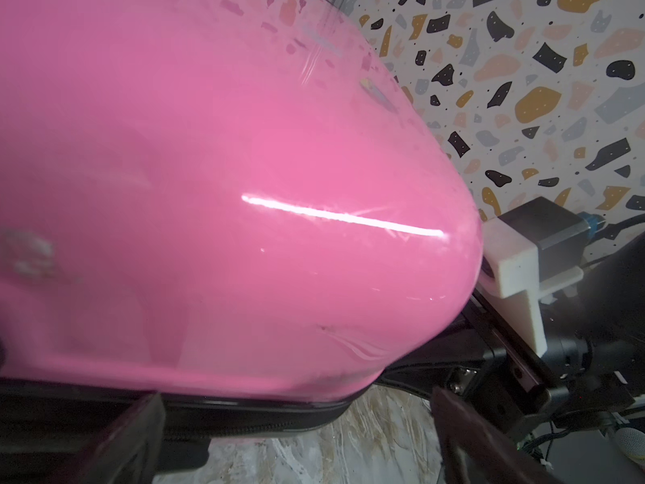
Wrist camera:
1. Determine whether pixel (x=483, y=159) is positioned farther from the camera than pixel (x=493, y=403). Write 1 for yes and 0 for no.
1
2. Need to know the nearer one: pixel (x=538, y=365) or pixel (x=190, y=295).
pixel (x=190, y=295)
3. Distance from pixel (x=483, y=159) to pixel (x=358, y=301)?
67.7 cm
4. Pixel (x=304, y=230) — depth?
It's about 7.3 cm away.
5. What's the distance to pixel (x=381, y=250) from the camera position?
Its depth is about 8.3 cm.
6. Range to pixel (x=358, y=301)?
Estimated at 8.7 cm.
